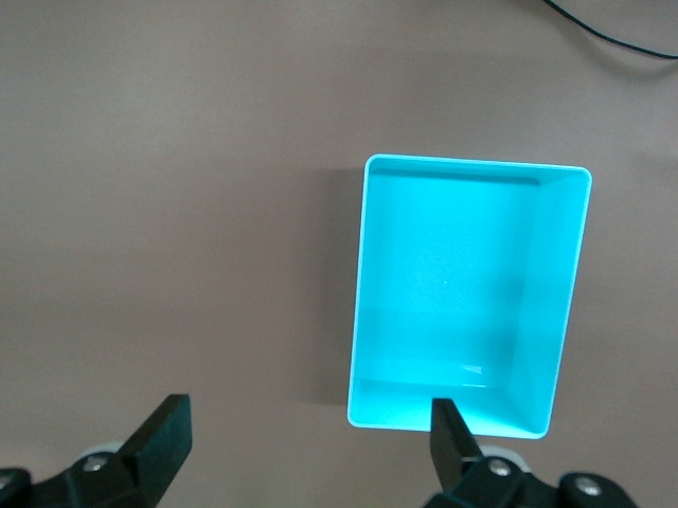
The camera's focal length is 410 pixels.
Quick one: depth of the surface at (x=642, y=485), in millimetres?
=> 605 millimetres
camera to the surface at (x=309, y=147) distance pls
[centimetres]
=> 53.0 centimetres
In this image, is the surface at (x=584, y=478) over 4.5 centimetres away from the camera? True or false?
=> true
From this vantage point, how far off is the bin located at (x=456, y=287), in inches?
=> 22.0 inches
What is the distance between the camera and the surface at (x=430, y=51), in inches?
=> 19.9 inches
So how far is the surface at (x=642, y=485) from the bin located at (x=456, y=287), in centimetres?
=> 42.0 centimetres
